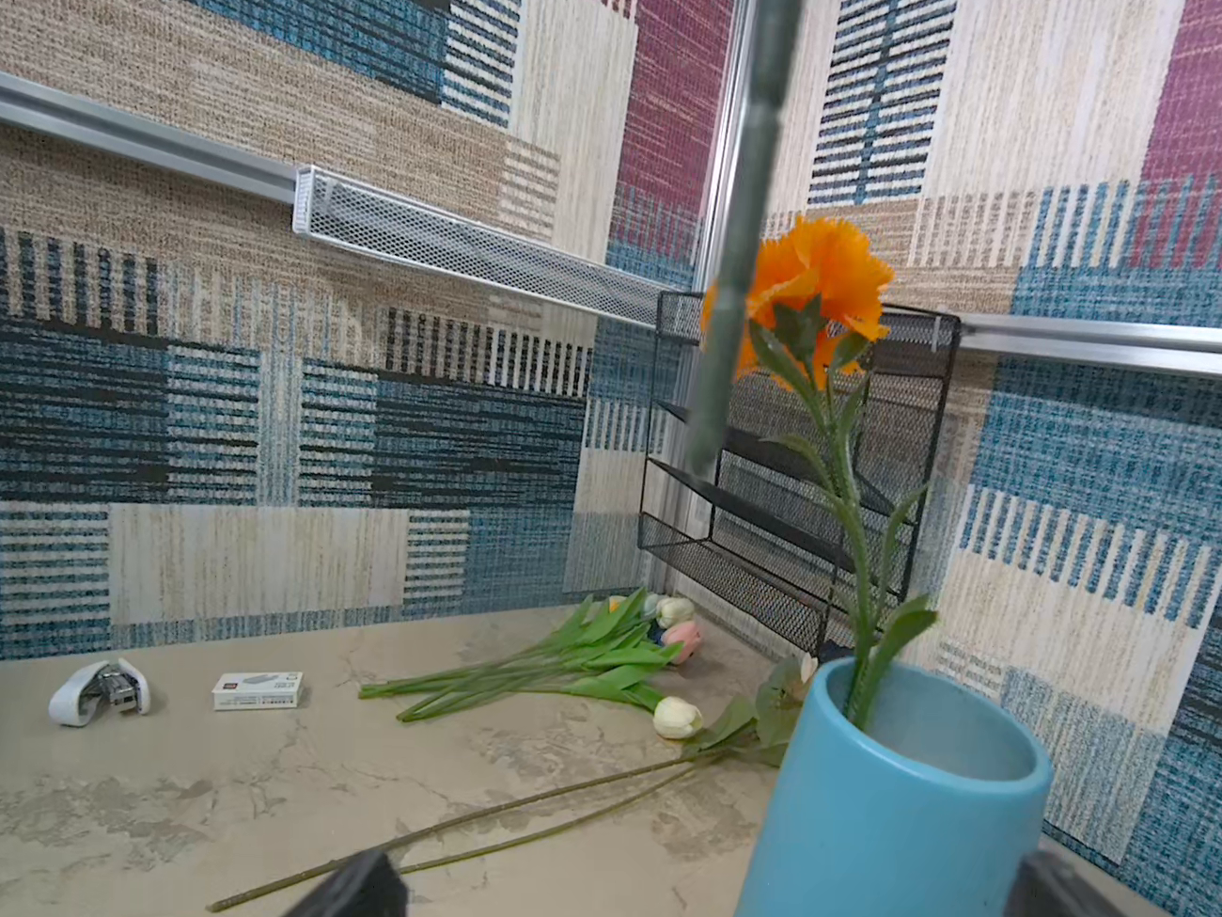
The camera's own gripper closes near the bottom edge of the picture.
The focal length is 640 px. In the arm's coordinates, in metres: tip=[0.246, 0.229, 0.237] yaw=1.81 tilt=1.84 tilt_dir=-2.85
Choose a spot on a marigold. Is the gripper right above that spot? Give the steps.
Marigold: at (797, 281)
Going straight down, the gripper lands: below the image
Error right in the image ≈ 0.017 m
Error up in the image ≈ 0.169 m
Image right, in the arm's axes = (cos(yaw), sin(yaw)) = (cos(1.81), sin(1.81)) = (-0.237, 0.972)
Image up, in the arm's axes = (-sin(yaw), cos(yaw)) = (-0.972, -0.237)
Move = error right × image right + error up × image up = 0.017 × (-0.237, 0.972) + 0.169 × (-0.972, -0.237) = (-0.168, -0.024) m
Goal = tip + move = (0.246, 0.229) + (-0.168, -0.024) = (0.078, 0.205) m
Length of the move = √((-0.168)² + (-0.024)²) = 0.170 m
Lined up (within 0.02 m)? 0.170 ≥ 0.02, so no
